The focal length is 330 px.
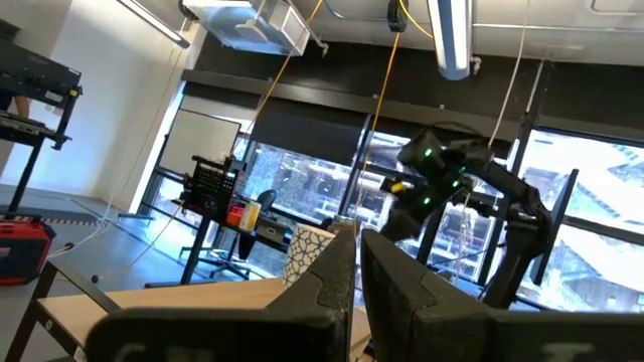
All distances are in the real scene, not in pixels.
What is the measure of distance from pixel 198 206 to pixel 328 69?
7.550ft

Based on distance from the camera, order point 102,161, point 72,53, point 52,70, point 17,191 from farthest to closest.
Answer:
point 102,161 > point 72,53 > point 17,191 > point 52,70

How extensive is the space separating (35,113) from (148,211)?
2114 millimetres

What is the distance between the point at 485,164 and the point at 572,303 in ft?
10.04

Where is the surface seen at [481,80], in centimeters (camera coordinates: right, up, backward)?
(155.0, 102.5, -320.6)

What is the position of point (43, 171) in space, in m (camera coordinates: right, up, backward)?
(-3.321, 0.152, -3.800)

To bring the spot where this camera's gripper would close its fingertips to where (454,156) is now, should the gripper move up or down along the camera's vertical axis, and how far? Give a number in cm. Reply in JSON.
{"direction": "up", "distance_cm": 7.1}

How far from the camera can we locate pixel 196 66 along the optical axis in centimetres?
474.4

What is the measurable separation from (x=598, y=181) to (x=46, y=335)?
12.036 feet

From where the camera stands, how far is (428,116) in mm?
3357

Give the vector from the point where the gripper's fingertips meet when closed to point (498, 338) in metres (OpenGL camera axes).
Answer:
(0.009, 0.002, 0.074)

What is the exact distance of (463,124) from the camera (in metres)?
3.21

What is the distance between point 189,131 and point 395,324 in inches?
196.06

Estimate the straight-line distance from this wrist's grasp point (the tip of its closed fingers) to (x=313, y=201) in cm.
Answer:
366.7

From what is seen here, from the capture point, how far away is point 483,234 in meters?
3.06

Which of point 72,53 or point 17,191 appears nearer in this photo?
point 17,191

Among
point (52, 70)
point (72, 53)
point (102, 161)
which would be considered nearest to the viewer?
point (52, 70)

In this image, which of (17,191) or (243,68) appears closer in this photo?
(17,191)

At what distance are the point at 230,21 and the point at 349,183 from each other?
225.2 cm

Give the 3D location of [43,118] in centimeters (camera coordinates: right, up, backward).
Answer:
(-235.5, 55.4, -269.5)

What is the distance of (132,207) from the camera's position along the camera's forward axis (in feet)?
14.86

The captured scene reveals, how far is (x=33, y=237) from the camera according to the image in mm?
2107

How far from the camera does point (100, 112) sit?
13.374 ft

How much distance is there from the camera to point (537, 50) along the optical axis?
2885 mm

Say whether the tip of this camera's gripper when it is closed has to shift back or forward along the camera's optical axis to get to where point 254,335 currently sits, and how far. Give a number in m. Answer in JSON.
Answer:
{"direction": "back", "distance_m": 0.074}

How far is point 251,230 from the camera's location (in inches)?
97.87

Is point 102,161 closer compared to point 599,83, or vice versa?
point 599,83
